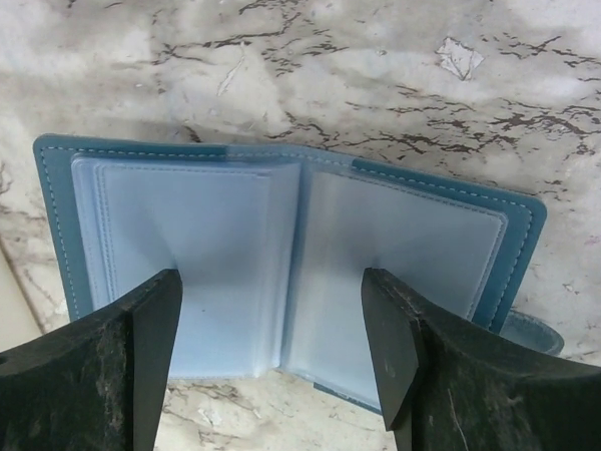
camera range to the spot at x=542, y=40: 109 mm.
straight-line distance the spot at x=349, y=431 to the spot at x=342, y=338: 60 mm.
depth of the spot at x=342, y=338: 166 mm.
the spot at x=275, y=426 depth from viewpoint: 214 mm.
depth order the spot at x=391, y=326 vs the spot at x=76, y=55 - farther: The spot at x=76, y=55.
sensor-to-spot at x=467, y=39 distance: 114 mm.
